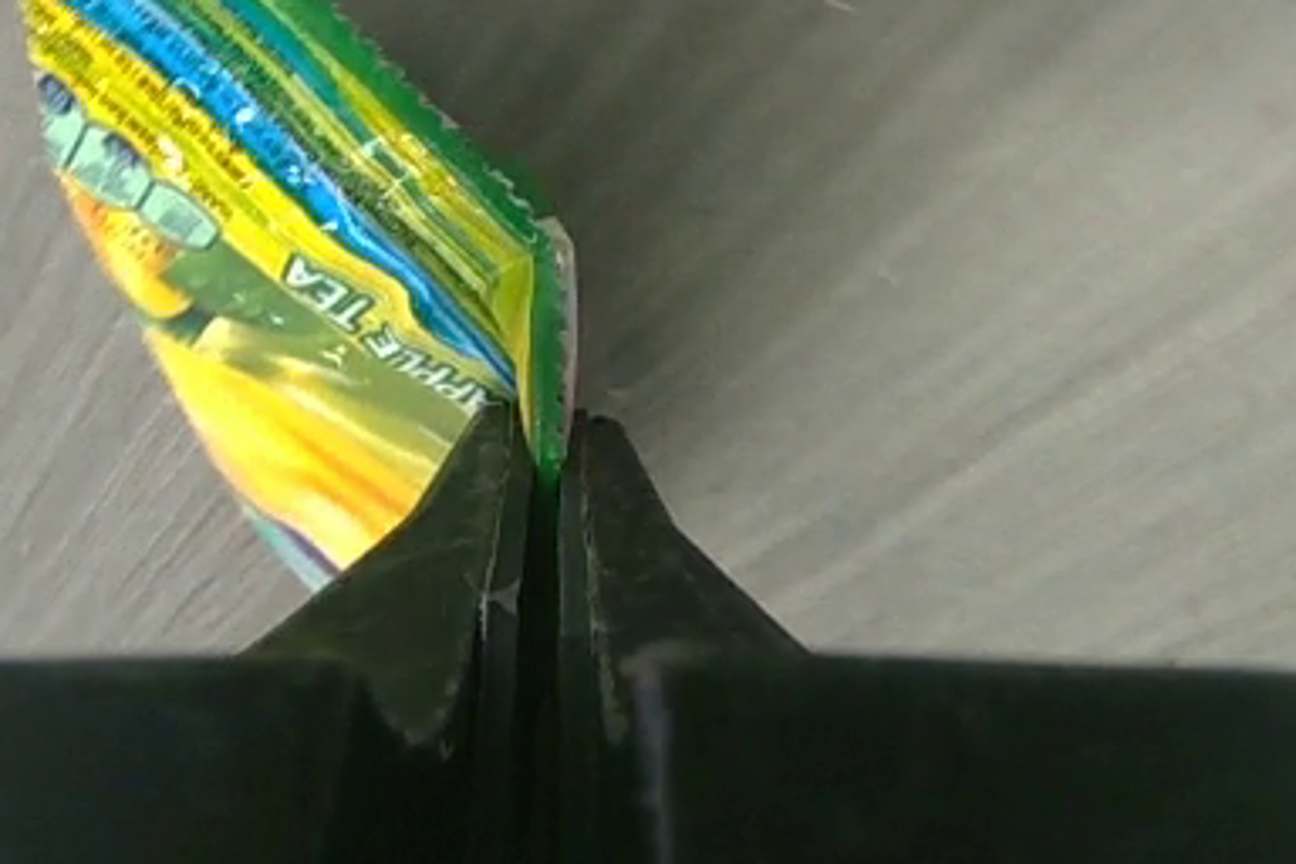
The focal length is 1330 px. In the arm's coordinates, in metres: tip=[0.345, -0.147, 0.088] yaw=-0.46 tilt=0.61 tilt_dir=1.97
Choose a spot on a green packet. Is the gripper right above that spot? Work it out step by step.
Green packet: pixel (339, 278)
Spot straight below the gripper: (758, 194)
Gap right in the picture ≈ -0.024 m
Gap up in the picture ≈ 0.015 m (measured in the arm's xy plane; from this camera angle, the point appears below the landing spot)
Picture right, in the arm's axes = (cos(yaw), sin(yaw)) = (cos(-0.46), sin(-0.46)) = (0.896, -0.444)
Picture up, in the arm's axes = (-sin(yaw), cos(yaw)) = (0.444, 0.896)
Move = gap right × picture right + gap up × picture up = -0.024 × (0.896, -0.444) + 0.015 × (0.444, 0.896) = (-0.015, 0.024) m
Target = tip + move = (0.345, -0.147) + (-0.015, 0.024) = (0.330, -0.123) m
Length of the move = √((-0.015)² + 0.024²) = 0.028 m
Lined up (within 0.02 m)? 0.028 ≥ 0.02, so no
